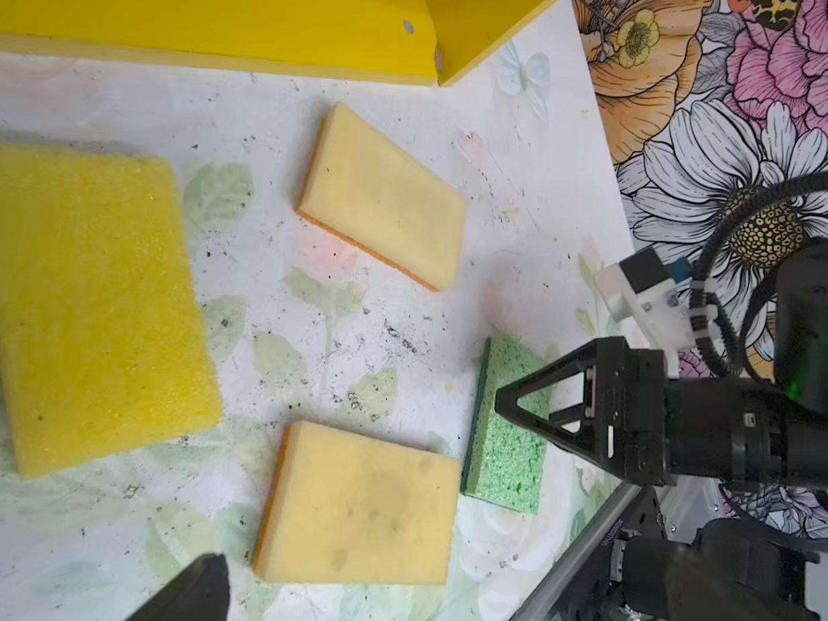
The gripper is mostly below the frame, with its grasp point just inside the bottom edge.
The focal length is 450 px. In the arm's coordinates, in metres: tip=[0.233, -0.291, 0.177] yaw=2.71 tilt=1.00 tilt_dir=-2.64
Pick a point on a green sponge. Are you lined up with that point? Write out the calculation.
Green sponge: at (505, 451)
Spot straight below the gripper: (204, 517)
Gap right in the image ≈ 0.196 m
Gap up in the image ≈ 0.029 m
Image right, in the arm's axes = (cos(yaw), sin(yaw)) = (cos(2.71), sin(2.71)) = (-0.908, 0.418)
Image up, in the arm's axes = (-sin(yaw), cos(yaw)) = (-0.418, -0.908)
Move = gap right × image right + gap up × image up = 0.196 × (-0.908, 0.418) + 0.029 × (-0.418, -0.908) = (-0.190, 0.056) m
Goal = tip + move = (0.233, -0.291) + (-0.190, 0.056) = (0.043, -0.235) m
Distance to move = √((-0.190)² + 0.056²) = 0.198 m
Lined up (within 0.02 m)? 0.198 ≥ 0.02, so no
